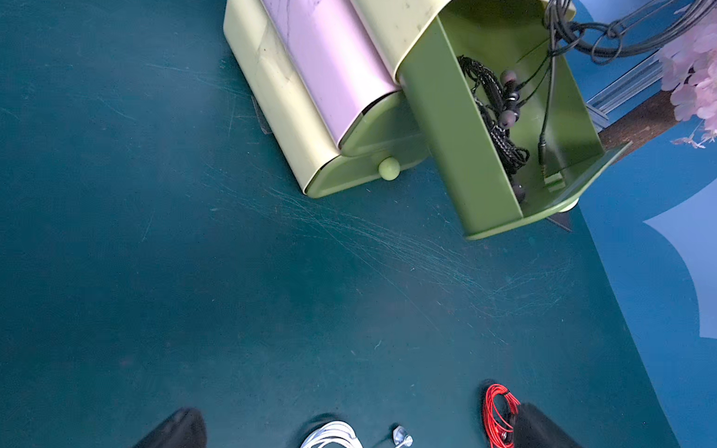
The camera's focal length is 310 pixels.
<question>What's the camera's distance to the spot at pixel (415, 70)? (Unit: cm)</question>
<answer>It's roughly 18.6 centimeters from the lens.</answer>
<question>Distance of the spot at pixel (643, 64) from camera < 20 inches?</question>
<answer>No.</answer>
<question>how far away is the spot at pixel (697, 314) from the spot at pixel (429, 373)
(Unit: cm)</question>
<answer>Roughly 56.7 centimeters.</answer>
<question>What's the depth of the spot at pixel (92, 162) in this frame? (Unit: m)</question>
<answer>Looks like 0.241 meters.</answer>
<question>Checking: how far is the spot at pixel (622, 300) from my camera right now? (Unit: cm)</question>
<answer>Roughly 59.9 centimeters.</answer>
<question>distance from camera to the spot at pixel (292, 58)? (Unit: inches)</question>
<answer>10.3 inches, roughly.</answer>
